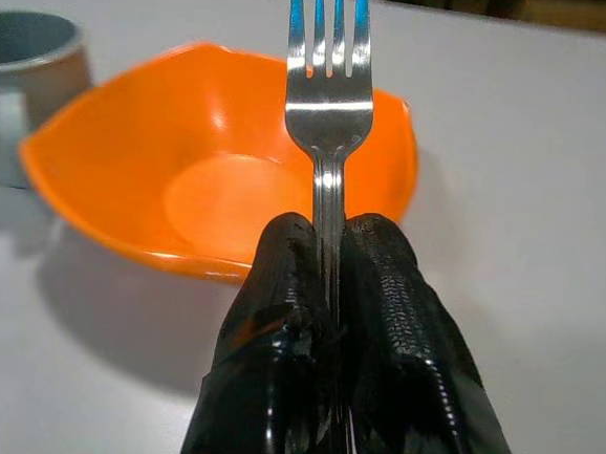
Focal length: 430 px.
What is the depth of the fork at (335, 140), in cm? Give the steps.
Actual span ≈ 1.9 cm
Opposite edges: (294, 140), (364, 140)
Span in pixels = 364 - 294 = 70 px
Depth = focal length × actual span / span in pixels = 430 × 1.9 / 70 = 11.7 cm
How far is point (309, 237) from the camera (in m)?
0.087
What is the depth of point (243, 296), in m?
0.070
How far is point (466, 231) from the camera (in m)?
0.254
